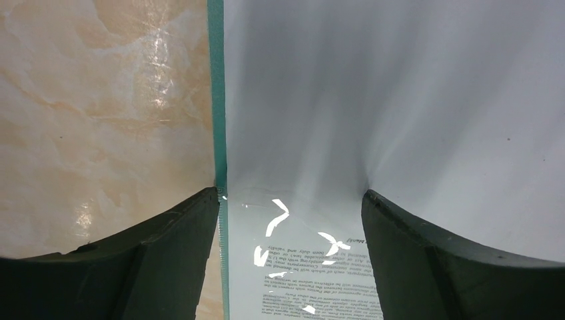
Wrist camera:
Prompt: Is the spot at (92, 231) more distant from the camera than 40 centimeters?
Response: No.

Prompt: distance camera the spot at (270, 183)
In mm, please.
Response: Around 149 millimeters.

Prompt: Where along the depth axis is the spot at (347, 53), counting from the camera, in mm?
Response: Around 112 millimeters.

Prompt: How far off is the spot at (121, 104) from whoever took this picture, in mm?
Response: Around 128 millimeters.

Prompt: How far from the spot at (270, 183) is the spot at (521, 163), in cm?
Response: Around 12.0 centimeters.

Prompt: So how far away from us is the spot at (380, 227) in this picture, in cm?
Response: Around 11.7 centimeters.

